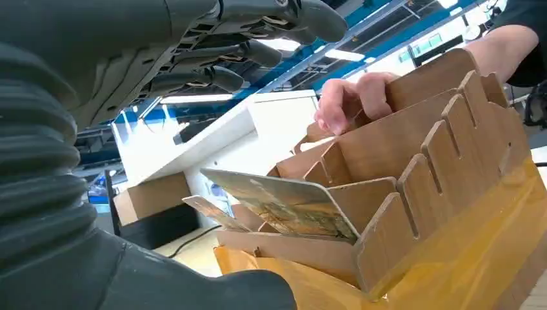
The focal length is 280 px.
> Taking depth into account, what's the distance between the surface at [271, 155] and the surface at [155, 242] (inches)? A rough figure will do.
Measured in 3D, the distance from the surface at [271, 155] to the surface at [155, 242] is 26 inches.
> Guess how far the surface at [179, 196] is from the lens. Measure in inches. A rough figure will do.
The camera is separated from the surface at [179, 196] by 40 inches.
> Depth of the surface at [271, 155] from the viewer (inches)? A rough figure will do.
As far as I can tell, the surface at [271, 155] is 19 inches from the camera.
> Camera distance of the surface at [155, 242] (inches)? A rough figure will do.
Relative to the camera, the surface at [155, 242] sits at a depth of 37 inches.
